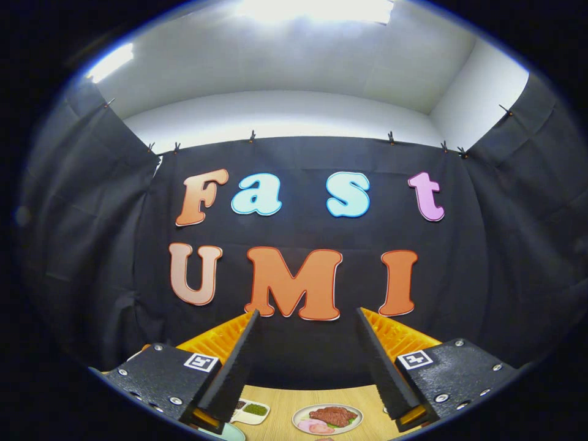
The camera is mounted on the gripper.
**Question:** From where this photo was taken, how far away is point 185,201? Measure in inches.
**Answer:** 33.2 inches, roughly.

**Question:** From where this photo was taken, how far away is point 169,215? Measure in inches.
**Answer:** 33.2 inches, roughly.

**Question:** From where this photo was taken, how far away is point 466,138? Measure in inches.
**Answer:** 35.7 inches, roughly.

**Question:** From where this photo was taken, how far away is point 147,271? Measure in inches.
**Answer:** 30.2 inches, roughly.

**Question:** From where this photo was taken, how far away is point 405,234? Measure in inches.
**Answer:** 27.3 inches, roughly.

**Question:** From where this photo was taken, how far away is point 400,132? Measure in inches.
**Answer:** 43.4 inches, roughly.

